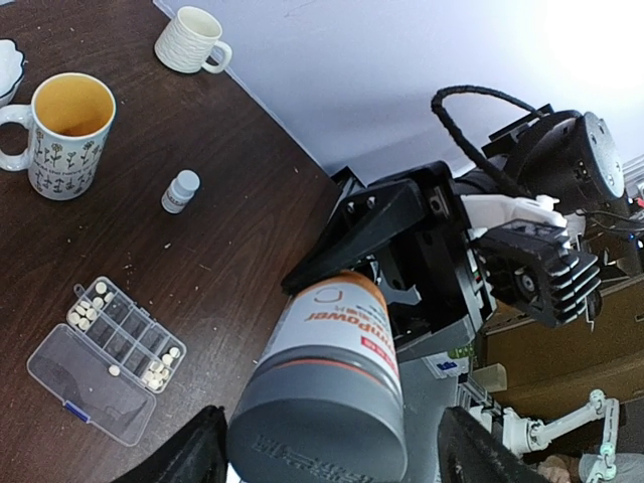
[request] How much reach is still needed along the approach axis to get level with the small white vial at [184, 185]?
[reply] The axial distance from the jaws to the small white vial at [184, 185] is 30.5 cm.
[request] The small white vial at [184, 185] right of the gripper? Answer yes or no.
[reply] No.
